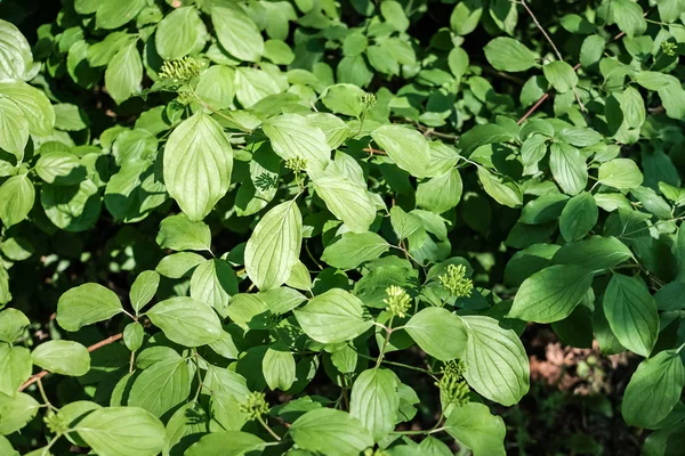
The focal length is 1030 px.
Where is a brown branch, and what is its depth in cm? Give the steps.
Pixel: (89, 349)
Opposite edges: (19, 387), (122, 333)
Apparent size = sqrt((122 - 19)^2 + (387 - 333)^2) = 116 px
Actual size ≈ 8.0 cm
Depth = focal length * actual size / apparent size = 1030 * 8.0 / 116 = 71.0 cm
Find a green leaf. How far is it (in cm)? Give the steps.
Pixel: (198, 165)
Opposite edges: (195, 220), (200, 111)
Apparent size = sqrt((200 - 195)^2 + (220 - 111)^2) = 109 px
Actual size ≈ 7.4 cm
Depth = focal length * actual size / apparent size = 1030 * 7.4 / 109 = 69.9 cm
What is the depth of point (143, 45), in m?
0.94
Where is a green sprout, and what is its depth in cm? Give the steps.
Pixel: (453, 383)
Opposite edges: (451, 360), (457, 406)
Apparent size = sqrt((457 - 451)^2 + (406 - 360)^2) = 46 px
Actual size ≈ 3.0 cm
Depth = focal length * actual size / apparent size = 1030 * 3.0 / 46 = 67.2 cm
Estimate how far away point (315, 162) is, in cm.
71.0
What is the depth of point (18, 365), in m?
0.66
